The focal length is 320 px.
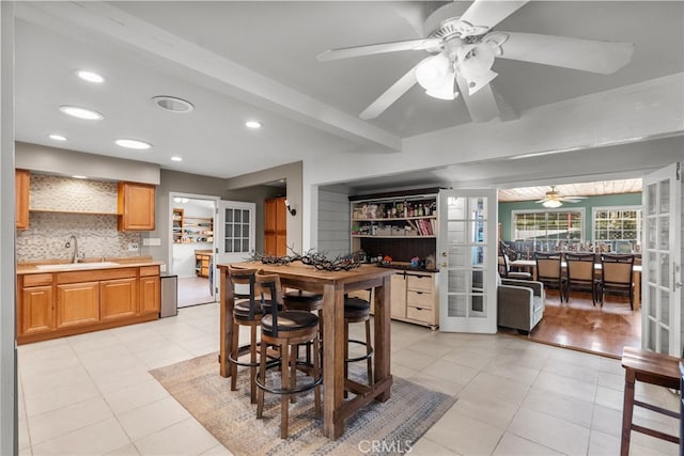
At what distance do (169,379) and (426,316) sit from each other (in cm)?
316

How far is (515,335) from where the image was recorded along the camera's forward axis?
4.11 meters

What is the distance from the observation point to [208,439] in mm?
2033

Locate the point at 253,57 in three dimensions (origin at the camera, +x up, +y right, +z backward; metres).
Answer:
(1.10, -0.57, -2.04)

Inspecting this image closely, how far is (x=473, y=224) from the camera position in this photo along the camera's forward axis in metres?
4.32

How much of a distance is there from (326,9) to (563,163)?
3.26 metres

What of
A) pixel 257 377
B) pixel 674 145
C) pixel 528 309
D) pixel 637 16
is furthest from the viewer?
pixel 528 309

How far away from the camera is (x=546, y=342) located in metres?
3.87

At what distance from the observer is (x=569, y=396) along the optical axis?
8.48 ft

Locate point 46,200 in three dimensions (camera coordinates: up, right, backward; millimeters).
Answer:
(376, -4004, -4312)

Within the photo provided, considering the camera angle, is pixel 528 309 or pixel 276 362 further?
pixel 528 309

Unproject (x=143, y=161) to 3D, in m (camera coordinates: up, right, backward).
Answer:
(1.01, -3.01, -4.84)

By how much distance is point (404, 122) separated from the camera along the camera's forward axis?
316 centimetres

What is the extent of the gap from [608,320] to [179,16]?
6.45 m

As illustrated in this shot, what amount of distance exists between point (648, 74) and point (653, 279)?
2186mm

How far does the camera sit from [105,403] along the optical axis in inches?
96.0

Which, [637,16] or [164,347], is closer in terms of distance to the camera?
[637,16]

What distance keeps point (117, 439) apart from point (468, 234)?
162 inches

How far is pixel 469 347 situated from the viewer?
3697 mm

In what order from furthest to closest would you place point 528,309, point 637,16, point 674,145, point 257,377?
point 528,309
point 674,145
point 257,377
point 637,16

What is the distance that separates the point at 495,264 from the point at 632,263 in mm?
3470

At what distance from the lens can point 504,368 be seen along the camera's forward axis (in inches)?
122

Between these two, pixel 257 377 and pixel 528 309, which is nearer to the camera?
pixel 257 377
